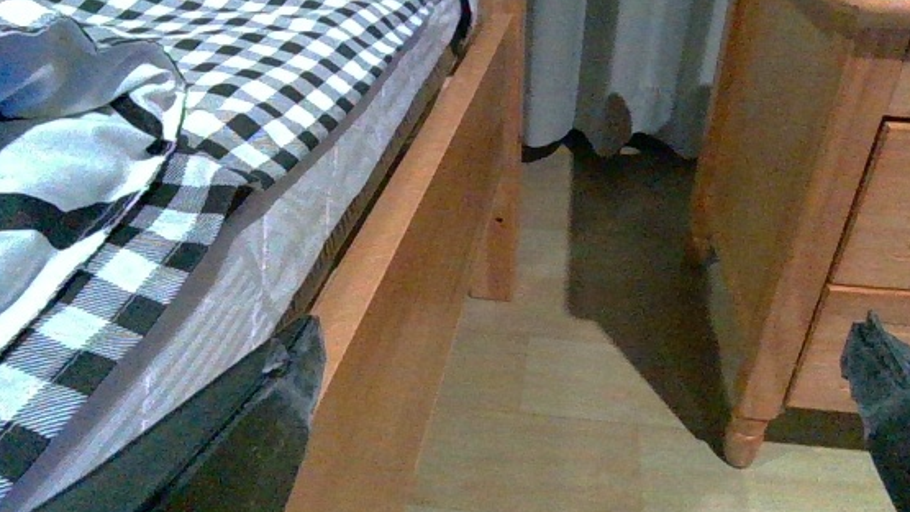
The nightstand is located 17.4in from the end effector's fingertips.
